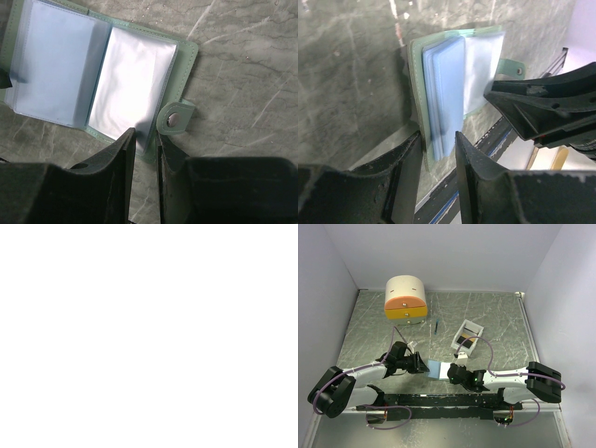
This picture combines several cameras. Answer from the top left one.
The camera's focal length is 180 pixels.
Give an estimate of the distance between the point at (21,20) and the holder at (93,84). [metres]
around 0.075 metres
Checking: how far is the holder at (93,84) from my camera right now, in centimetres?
around 15.8 centimetres
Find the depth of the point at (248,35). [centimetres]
around 12.8 centimetres
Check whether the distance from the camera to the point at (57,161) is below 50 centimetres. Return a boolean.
true
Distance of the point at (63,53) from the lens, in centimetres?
around 14.9 centimetres
